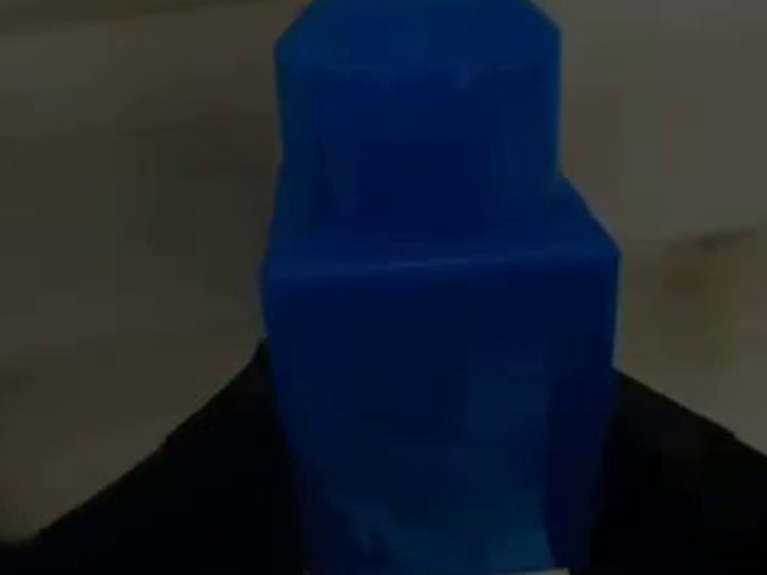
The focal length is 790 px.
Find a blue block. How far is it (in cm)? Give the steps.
Location: (439, 261)
Edges: (264, 278), (614, 278)
Span in pixels = 614 - 264 = 350 px
Actual span ≈ 3.0 cm
Distance = focal length * actual span / span in pixels = 790 * 3.0 / 350 = 6.8 cm
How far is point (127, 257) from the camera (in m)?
0.119
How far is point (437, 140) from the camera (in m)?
0.066
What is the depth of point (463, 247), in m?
0.067
